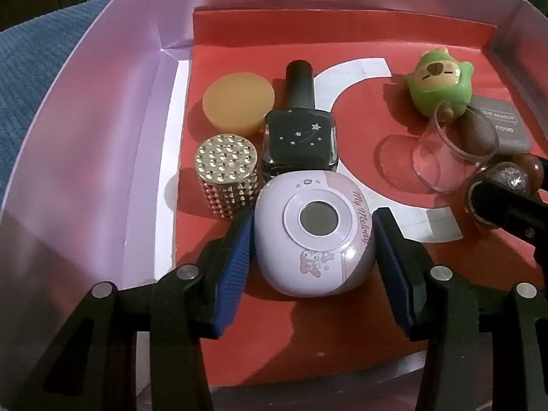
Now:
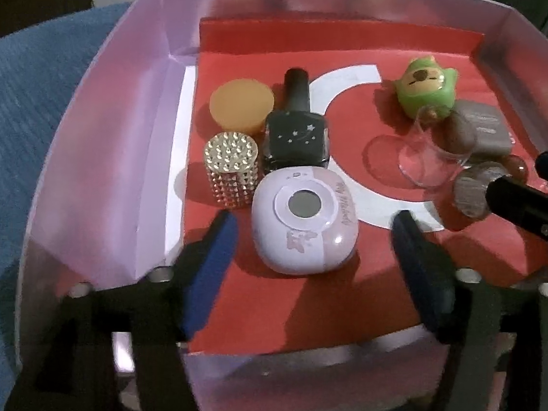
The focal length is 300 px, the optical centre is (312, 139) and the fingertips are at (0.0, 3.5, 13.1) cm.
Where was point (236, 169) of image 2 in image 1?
[232, 178]
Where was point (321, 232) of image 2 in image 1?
[339, 253]
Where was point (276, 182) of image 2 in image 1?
[283, 190]
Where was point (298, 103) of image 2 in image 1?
[302, 99]
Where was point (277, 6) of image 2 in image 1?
out of view
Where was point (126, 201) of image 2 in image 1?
[113, 211]
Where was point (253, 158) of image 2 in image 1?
[252, 165]
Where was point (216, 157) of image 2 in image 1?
[209, 165]
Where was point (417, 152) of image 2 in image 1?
[431, 153]
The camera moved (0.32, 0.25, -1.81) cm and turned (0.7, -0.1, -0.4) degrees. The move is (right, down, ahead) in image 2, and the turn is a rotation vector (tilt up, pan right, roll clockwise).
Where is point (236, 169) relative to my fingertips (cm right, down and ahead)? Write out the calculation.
Same point in image 1: (232, 178)
Lens distortion: small
With the camera's turn undone = (232, 178) rotated by (-0.7, 0.1, 0.4) degrees = (232, 181)
Shift in y = 181 − 169 = 12 px
Pixels from centre = 181 − 139 = 42 px
Depth = (focal length × move down − pixels from centre × move ahead) / shift = (300 × 0.25 − 42 × (-1.81)) / 12 = (75 − (-76.02)) / 12 = 151.02 / 12 = 12.6 cm
Right of the camera = (x − centre x) × depth / focal length = (236 − 312) × 12.6 / 300 = -3.2 cm
Down from the camera = (y − centre y) × depth / focal length = (169 − 139) × 12.6 / 300 = 1.3 cm
Offset = (right, down, depth) − fingertips = (-3.2, 1.3, 12.6) − (0.0, 3.5, 13.1) = (-3.2, -2.2, -0.5) cm
Between the fingers? no
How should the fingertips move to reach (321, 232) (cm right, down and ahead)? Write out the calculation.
Same point in image 1: (339, 253)
Lens distortion: too large to triangulate
Depth ≈ 11.5 cm
Right of the camera = (x − centre x) × depth / focal length = (321 − 312) × 11.5 / 300 = 0.3 cm
Down from the camera = (y − centre y) × depth / focal length = (232 − 139) × 11.5 / 300 = 3.6 cm
Offset = (right, down, depth) − fingertips = (0.3, 3.6, 11.5) − (0.0, 3.5, 13.1) = (0.3, 0.1, -1.6) cm
Between the fingers? yes
